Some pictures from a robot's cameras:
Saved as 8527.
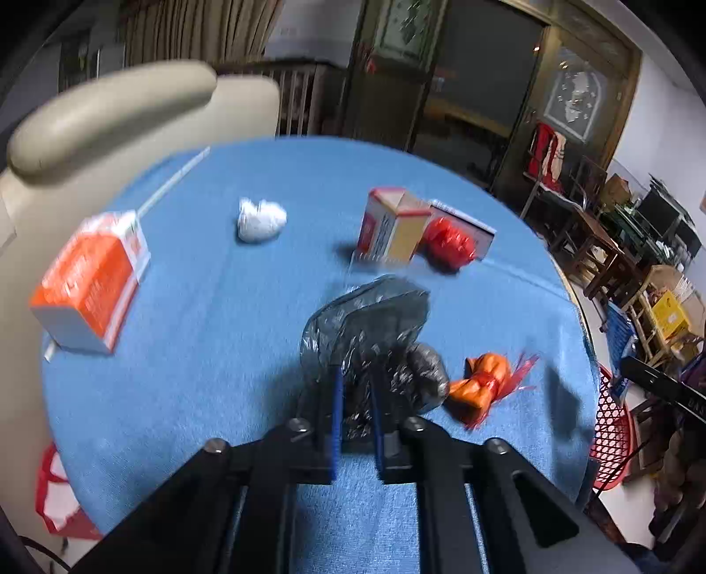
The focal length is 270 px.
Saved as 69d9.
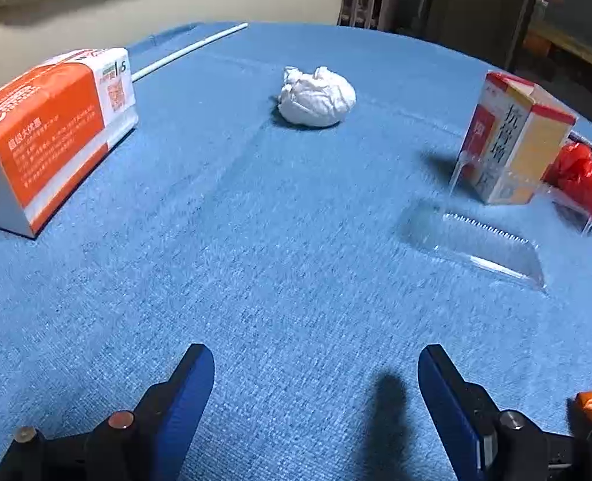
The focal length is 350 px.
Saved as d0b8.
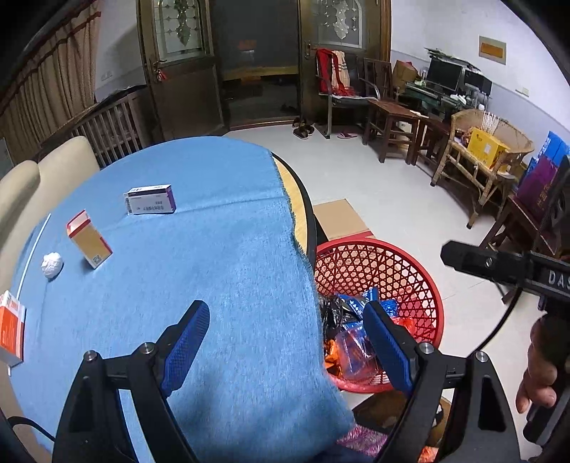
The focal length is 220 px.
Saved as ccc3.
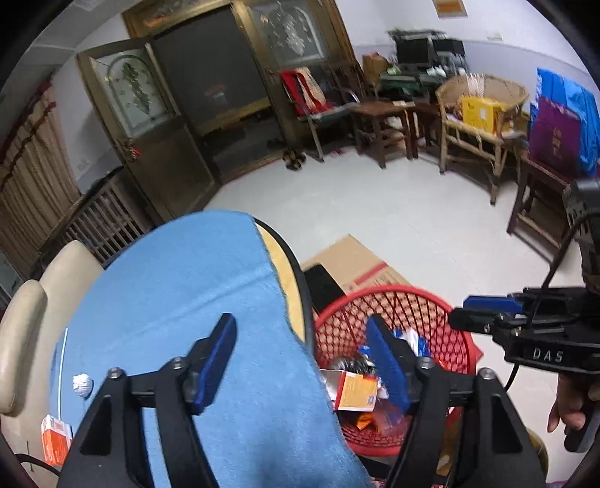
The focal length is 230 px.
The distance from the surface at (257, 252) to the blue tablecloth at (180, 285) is 6.9 in.
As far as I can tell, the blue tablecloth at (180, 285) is 16.6 in from the camera.
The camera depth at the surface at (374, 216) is 52.3 in.
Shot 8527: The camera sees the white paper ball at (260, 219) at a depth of 11.5 in.
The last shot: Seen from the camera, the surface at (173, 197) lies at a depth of 71.7 in.
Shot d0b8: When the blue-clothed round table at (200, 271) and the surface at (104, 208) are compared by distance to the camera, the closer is the blue-clothed round table at (200, 271).
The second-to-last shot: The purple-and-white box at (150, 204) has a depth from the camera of 13.1 in.
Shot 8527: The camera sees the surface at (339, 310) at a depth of 5.9 in.
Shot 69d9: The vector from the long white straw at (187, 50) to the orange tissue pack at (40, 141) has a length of 13.0 in.
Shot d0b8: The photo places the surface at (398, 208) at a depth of 49.8 in.
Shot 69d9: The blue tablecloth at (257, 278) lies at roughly 6.3 in from the camera.
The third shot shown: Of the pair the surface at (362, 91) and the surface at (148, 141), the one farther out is the surface at (362, 91).
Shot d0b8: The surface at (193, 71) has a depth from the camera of 56.6 in.
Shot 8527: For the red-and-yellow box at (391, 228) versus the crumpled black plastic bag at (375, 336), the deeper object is the red-and-yellow box.
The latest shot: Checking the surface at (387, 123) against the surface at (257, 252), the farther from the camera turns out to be the surface at (387, 123).
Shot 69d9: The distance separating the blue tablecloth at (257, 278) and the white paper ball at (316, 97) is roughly 5.9 in.
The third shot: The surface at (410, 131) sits 64.1 in from the camera.
